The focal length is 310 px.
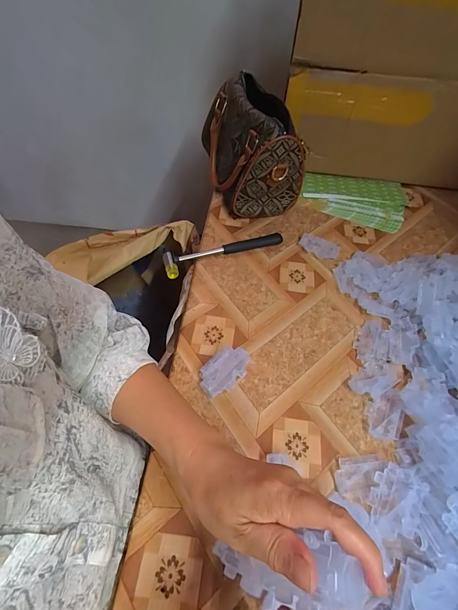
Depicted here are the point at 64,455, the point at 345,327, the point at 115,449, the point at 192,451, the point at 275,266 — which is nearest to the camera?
the point at 64,455

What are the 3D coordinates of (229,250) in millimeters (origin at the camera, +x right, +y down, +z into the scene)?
(2, -94, 543)

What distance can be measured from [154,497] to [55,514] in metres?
0.141

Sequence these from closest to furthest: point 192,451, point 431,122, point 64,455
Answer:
point 64,455 < point 192,451 < point 431,122

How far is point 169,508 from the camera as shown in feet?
1.054

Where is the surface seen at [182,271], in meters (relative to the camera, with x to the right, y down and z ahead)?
(-0.165, -0.118, 1.100)

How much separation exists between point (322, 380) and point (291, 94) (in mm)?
568

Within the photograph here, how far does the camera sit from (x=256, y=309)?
479 mm

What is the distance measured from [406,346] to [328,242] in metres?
0.227

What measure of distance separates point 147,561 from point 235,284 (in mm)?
358

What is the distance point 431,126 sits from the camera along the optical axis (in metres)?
0.610

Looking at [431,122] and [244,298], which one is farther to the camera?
[431,122]

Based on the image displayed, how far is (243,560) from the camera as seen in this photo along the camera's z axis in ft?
0.929

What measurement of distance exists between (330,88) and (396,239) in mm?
312

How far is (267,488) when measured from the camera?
202 mm

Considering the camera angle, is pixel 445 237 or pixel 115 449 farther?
pixel 445 237

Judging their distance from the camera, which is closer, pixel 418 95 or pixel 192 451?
pixel 192 451

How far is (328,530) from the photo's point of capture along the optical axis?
0.183 metres

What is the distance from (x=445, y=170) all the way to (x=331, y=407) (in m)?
0.626

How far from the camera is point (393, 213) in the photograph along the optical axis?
25.26 inches

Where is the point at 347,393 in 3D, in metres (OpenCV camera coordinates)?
(0.156, 0.116, 0.409)

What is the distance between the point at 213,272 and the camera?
20.35 inches

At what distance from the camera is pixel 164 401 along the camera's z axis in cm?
29.3
